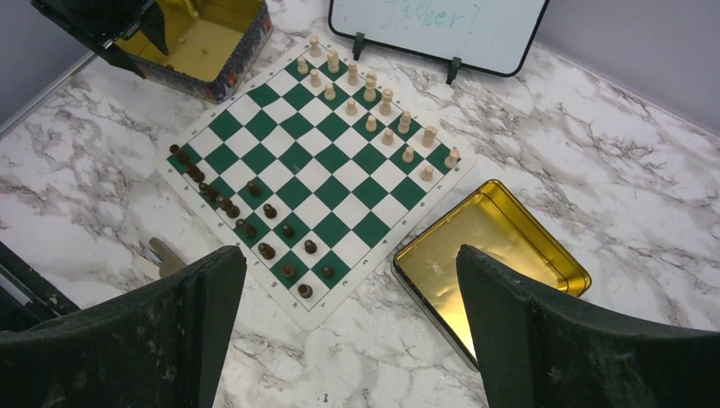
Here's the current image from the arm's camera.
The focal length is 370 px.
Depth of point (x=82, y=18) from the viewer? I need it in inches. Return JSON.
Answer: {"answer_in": 15.9}
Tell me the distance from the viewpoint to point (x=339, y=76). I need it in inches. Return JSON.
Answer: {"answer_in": 22.4}
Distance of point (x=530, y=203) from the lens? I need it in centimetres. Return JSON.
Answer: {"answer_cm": 50.9}
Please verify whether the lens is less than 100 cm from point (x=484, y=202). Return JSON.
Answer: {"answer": true}
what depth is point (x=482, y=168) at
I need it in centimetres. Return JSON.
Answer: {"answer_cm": 52.5}
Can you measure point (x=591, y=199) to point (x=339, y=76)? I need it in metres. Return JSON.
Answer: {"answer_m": 0.408}
